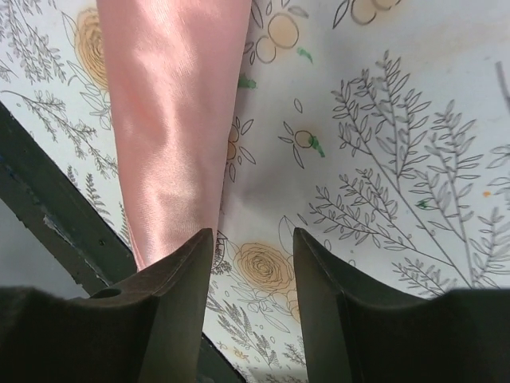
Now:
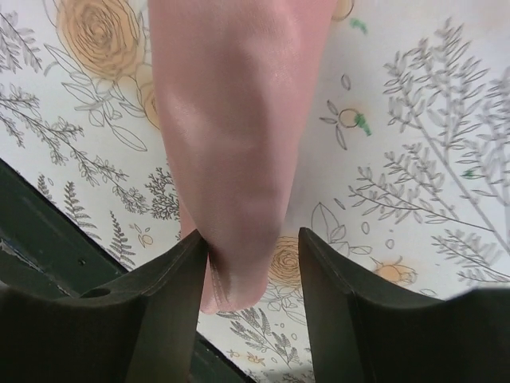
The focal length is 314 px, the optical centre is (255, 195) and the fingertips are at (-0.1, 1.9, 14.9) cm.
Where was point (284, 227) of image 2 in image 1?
[255, 234]
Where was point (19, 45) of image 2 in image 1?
[50, 60]
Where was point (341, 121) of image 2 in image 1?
[297, 141]
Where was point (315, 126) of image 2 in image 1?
[275, 144]
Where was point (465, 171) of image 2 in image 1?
[419, 202]
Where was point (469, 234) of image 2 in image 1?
[429, 266]
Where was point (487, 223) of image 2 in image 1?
[446, 257]
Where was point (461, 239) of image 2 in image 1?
[422, 270]
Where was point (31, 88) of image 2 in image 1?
[59, 95]
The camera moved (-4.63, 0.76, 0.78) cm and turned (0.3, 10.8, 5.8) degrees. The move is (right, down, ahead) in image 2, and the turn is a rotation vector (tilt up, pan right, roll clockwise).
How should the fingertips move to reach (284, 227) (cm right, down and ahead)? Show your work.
In image 1: (255, 234)
Lens distortion: small
Without the rotation = (255, 234) rotated by (-0.3, -10.8, -5.8) degrees = (199, 239)
Shift in x = 199 - 284 = -85 px
Pixels from centre = 199 - 255 = -56 px
Depth = (focal length × move right - pixels from centre × move ahead) / shift = (314 × (-4.63) - (-56) × 0.78) / (-85) = (-1453.82 - (-43.68)) / (-85) = -1410.14 / (-85) = 16.6 cm
Right of the camera = (x - centre x) × depth / focal length = (284 - 255) × 16.6 / 314 = 1.5 cm
Down from the camera = (y - centre y) × depth / focal length = (227 - 195) × 16.6 / 314 = 1.7 cm
Offset = (right, down, depth) - fingertips = (1.5, 1.7, 16.6) - (-0.1, 1.9, 14.9) = (1.6, -0.2, 1.7) cm
Is that point where the fingertips would close? maybe
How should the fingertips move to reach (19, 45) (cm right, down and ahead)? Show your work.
In image 1: (50, 60)
Lens distortion: small
Without the rotation = (50, 60) rotated by (-0.3, -10.8, -5.8) degrees = (-63, 68)
Shift in x = -63 - 19 = -82 px
Pixels from centre = -63 - 255 = -318 px
Depth = (focal length × move right - pixels from centre × move ahead) / shift = (314 × (-4.63) - (-318) × 0.78) / (-82) = (-1453.82 - (-248.04)) / (-82) = -1205.78 / (-82) = 14.7 cm
Right of the camera ≈ -11.2 cm
Down from the camera ≈ -7.1 cm
Offset = (right, down, depth) - fingertips = (-11.2, -7.1, 14.7) - (-0.1, 1.9, 14.9) = (-11.1, -9.0, -0.2) cm
Is that point where the fingertips would close? no
